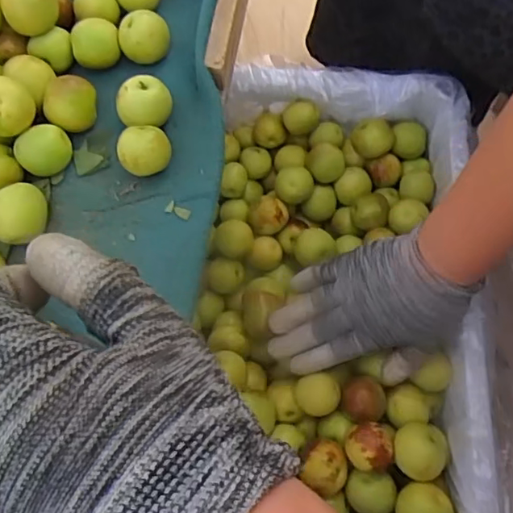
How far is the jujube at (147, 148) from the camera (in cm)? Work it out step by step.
Endpoints: (116, 152), (172, 152)
Physical span ~ 3.8 cm
Apparent span = 172 - 116 = 56 px
Focal length ~ 560 px
Distance from the camera = focal length * physical span / apparent span = 560 * 3.8 / 56 = 38.0 cm
